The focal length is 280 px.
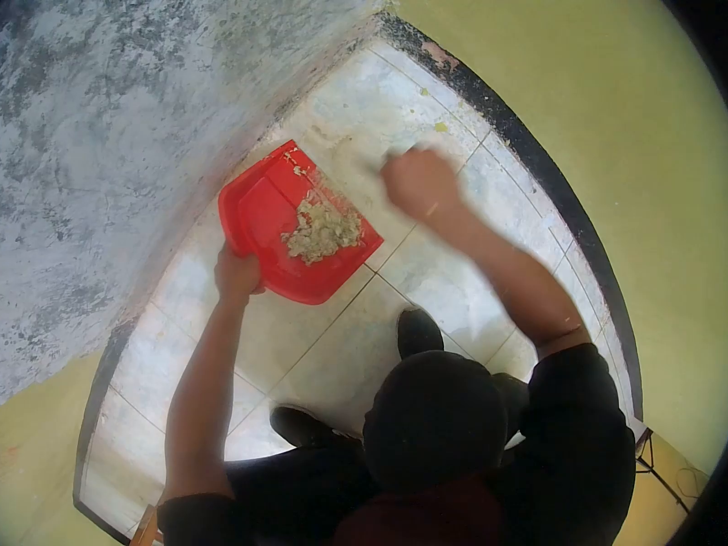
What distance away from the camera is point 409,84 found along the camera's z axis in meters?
0.523

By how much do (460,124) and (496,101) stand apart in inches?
4.34

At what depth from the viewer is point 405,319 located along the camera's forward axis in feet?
1.924

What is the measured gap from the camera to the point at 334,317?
1.950ft

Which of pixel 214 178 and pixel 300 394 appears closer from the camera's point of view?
pixel 214 178

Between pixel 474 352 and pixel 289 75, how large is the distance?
2.407 feet

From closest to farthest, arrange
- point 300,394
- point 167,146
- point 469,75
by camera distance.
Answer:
1. point 167,146
2. point 469,75
3. point 300,394

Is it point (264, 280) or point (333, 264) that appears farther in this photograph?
point (333, 264)

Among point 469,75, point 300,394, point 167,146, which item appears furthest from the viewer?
point 300,394

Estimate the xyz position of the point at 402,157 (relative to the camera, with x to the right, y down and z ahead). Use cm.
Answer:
(4.5, -12.5, 28.7)

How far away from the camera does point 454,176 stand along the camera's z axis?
0.913 feet

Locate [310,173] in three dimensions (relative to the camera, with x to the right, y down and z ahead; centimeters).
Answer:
(-10.2, -19.9, 52.4)

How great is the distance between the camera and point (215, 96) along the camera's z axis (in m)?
0.283

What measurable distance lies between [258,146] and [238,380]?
1.796 ft

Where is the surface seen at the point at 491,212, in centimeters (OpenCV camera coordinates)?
(30.7, -14.1, 60.7)

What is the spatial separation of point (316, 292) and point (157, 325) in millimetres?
441

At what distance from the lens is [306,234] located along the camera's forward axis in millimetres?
534

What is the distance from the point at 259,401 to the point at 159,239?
17.67 inches

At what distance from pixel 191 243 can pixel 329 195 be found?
322mm

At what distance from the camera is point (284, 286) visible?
1.592ft

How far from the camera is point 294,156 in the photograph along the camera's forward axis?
0.516 meters

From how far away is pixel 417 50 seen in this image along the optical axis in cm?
47.6

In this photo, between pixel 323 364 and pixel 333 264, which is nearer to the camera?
pixel 333 264
